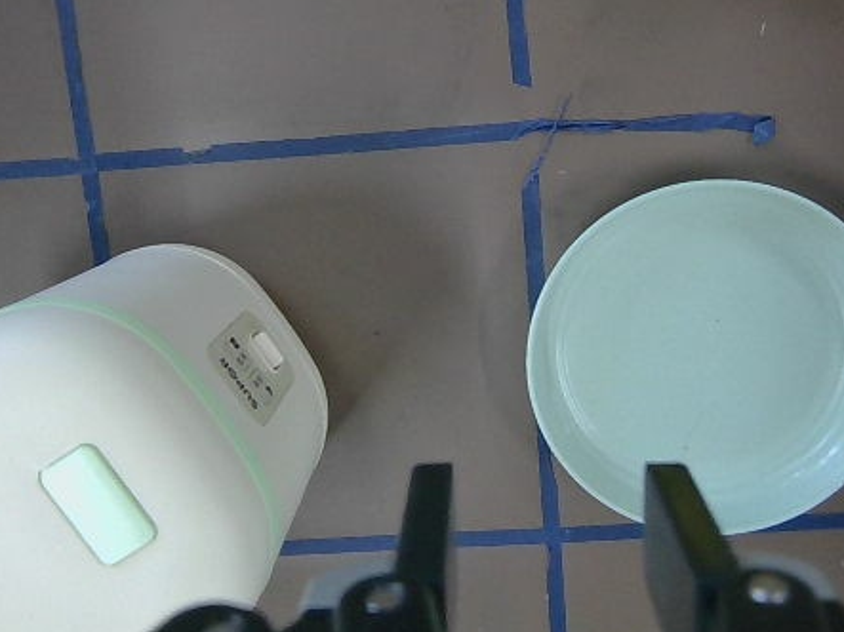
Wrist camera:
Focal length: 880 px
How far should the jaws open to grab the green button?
It's about 2.5 cm across.

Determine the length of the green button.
About 4.4 cm.

